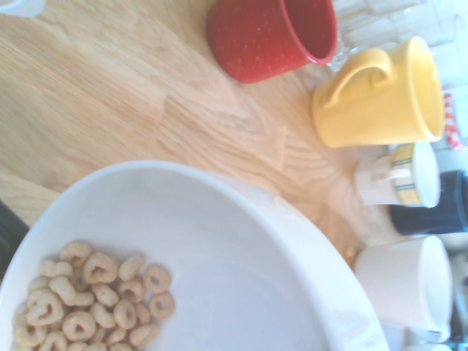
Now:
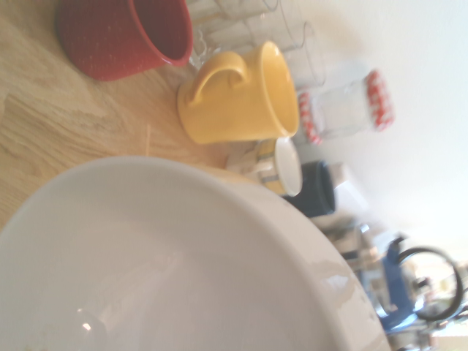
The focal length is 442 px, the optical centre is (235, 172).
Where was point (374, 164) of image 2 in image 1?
out of view
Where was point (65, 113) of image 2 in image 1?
[213, 114]
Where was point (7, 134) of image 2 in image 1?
[166, 133]
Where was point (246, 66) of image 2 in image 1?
[392, 63]
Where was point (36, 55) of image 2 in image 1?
[190, 58]
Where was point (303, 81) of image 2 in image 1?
[448, 80]
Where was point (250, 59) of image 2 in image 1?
[396, 56]
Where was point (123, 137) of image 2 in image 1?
[261, 137]
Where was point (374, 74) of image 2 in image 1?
out of view
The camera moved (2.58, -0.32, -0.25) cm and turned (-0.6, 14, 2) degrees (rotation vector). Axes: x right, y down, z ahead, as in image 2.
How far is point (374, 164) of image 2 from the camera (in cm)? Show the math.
In image 1: out of view, so can't triangulate
Estimated depth ≈ 84.0 cm
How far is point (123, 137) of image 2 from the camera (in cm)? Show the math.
In image 1: (261, 137)
Lens distortion: small
Without the rotation = (261, 137) rotated by (0.6, -14, -2) degrees = (151, 133)
Disparity in x = 151 - 123 = 28 px
Pixels from centre = 151 - 235 = -84 px
Depth = (focal length × move right - pixels from centre × move ahead) / disparity = (442 × 2.58 - (-84) × (-0.25)) / 28 = (1140.36 - 21) / 28 = 1119.36 / 28 = 40.0 cm
